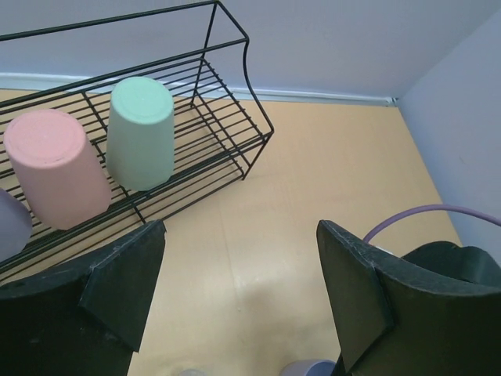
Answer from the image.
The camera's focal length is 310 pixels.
If you ran np.flipud on the photo, which side would the sage green cup at [139, 148] appear on, left or right?
=> left
If a robot that mixes up left and right were told to grab the one on the left in this view, which of the pink cup at [56, 166] or the sage green cup at [139, 148] would it grab?
=> the sage green cup
